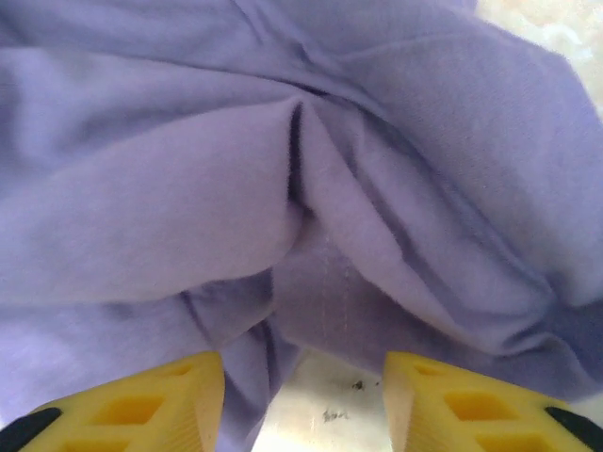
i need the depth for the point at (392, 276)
0.107 m.
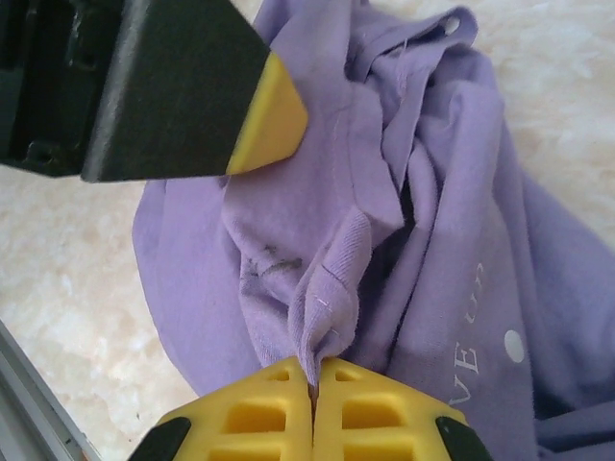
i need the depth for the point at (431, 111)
0.162 m.
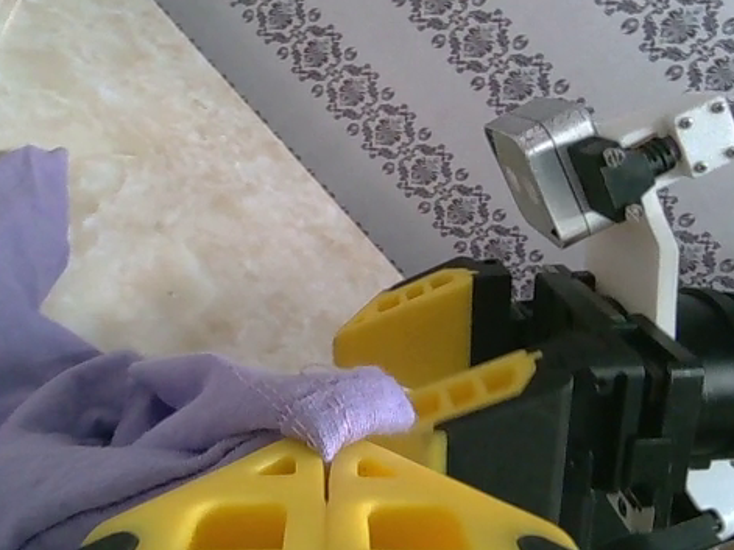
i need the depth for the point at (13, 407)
0.232 m.
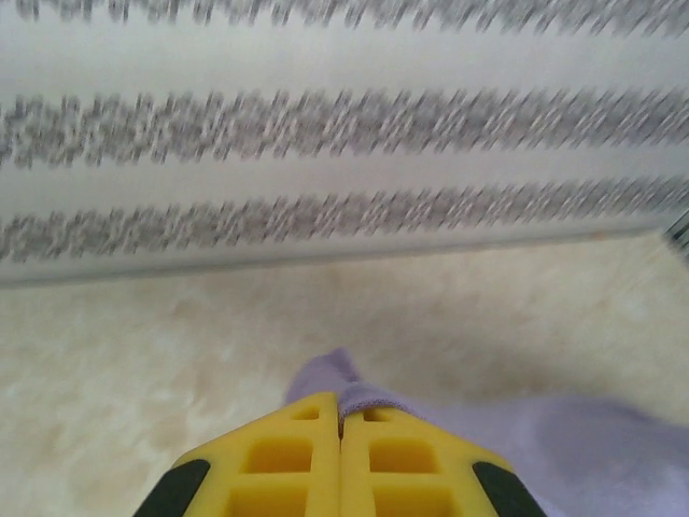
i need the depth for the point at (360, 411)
0.083 m.
